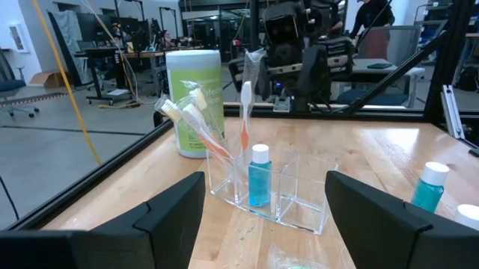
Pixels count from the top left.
Grasp planning: width of the small blue bottle at (260, 165)?
(A) 0.045 meters
(B) 0.019 meters
(C) 0.030 meters
C
What is the true length of the small blue bottle at (260, 165), not its size in pixels?
(A) 0.033 meters
(B) 0.149 meters
(C) 0.054 meters
(D) 0.090 meters
D
How far from the camera would you say the white cap at (260, 149) is?
(A) 0.155 meters
(B) 0.326 meters
B
Which one is closer to the lens, the small blue bottle at (260, 165) or the white lid at (466, 217), in this image?
(A) the small blue bottle
(B) the white lid
B
